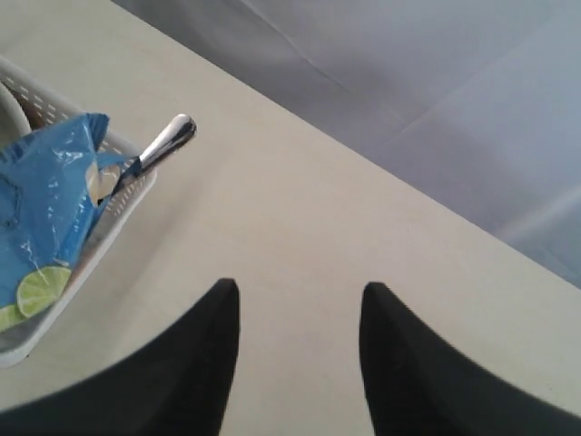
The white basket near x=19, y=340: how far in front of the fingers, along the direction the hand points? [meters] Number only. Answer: 0.085
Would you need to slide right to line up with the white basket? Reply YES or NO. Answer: NO.
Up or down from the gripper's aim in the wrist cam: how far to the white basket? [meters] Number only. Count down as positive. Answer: 0.069
